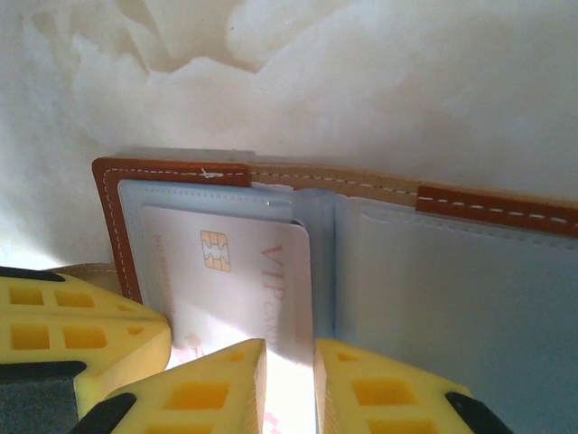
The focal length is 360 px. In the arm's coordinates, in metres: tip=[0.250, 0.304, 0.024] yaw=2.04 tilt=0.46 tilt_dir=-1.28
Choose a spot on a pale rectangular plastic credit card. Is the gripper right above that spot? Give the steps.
Pale rectangular plastic credit card: at (244, 271)
Going straight down, the gripper lands at: (292, 354)
Gap right in the picture ~ -0.014 m
Gap up in the picture ~ 0.022 m
Picture right, in the arm's axes = (cos(yaw), sin(yaw)) = (cos(2.04), sin(2.04)) = (-0.452, 0.892)
Picture up, in the arm's axes = (-sin(yaw), cos(yaw)) = (-0.892, -0.452)
Move = gap right * picture right + gap up * picture up = -0.014 * (-0.452, 0.892) + 0.022 * (-0.892, -0.452) = (-0.013, -0.022) m
Target = tip + move = (0.250, 0.304) + (-0.013, -0.022) = (0.237, 0.282) m
Length of the move = sqrt((-0.013)**2 + (-0.022)**2) = 0.026 m
Lined up (within 0.02 m)? 0.026 >= 0.02, so no
